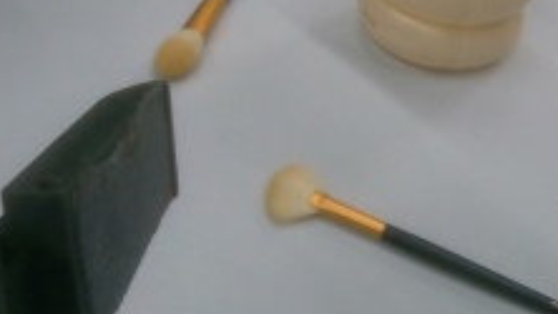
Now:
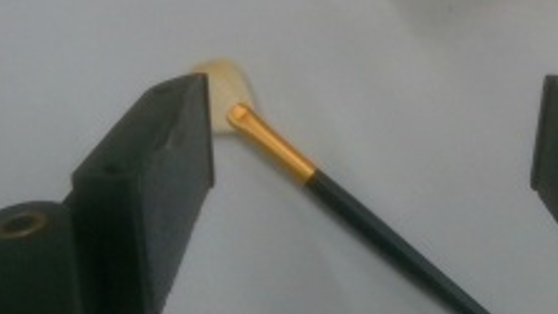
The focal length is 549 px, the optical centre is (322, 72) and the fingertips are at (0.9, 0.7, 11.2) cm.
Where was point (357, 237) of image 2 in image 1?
[431, 267]
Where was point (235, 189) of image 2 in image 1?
[321, 253]
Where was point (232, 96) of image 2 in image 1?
[308, 187]
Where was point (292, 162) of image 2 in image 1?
[366, 222]
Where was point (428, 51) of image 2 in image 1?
[437, 130]
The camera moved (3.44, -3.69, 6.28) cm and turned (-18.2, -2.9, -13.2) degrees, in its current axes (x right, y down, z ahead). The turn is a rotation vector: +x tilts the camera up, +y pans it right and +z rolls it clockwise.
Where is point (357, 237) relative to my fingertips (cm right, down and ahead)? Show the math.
Same point in image 1: (431, 267)
Lens distortion: small
With the camera's turn undone = (431, 267) rotated by (18.2, 2.9, 13.2) degrees = (427, 109)
Parallax in y = 109 − 237 = -128 px
Pixels from centre = 109 − 72 = 37 px
Depth = (focal length × move down − pixels from centre × move ahead) / parallax = (549 × (-3.69) − 37 × 6.28) / (-128) = (-2025.81 − 232.36) / (-128) = -2258.17 / (-128) = 17.6 cm
Right of the camera = (x − centre x) × depth / focal length = (357 − 322) × 17.6 / 549 = 1.1 cm
Down from the camera = (y − centre y) × depth / focal length = (237 − 72) × 17.6 / 549 = 5.3 cm
Offset = (right, down, depth) − fingertips = (1.1, 5.3, 17.6) − (0.9, 0.7, 11.2) = (0.2, 4.6, 6.4) cm
If I closed now, would that point be between the fingertips? no
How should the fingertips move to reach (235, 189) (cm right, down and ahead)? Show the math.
Same point in image 1: (321, 253)
Lens distortion: small
With the camera's turn undone = (321, 253) rotated by (18.2, 2.9, 13.2) degrees = (328, 72)
Parallax in y = 72 − 189 = -117 px
Pixels from centre = 72 − 72 = 0 px
Depth = (focal length × move down − pixels from centre × move ahead) / parallax = (549 × (-3.69) − 0 × 6.28) / (-117) = (-2025.81 − 0) / (-117) = -2025.81 / (-117) = 17.3 cm
Right of the camera = (x − centre x) × depth / focal length = (235 − 322) × 17.3 / 549 = -2.7 cm
Down from the camera = (y − centre y) × depth / focal length = (189 − 72) × 17.3 / 549 = 3.7 cm
Offset = (right, down, depth) − fingertips = (-2.7, 3.7, 17.3) − (0.9, 0.7, 11.2) = (-3.6, 3.0, 6.1) cm
If I closed now, would that point be between the fingertips? no
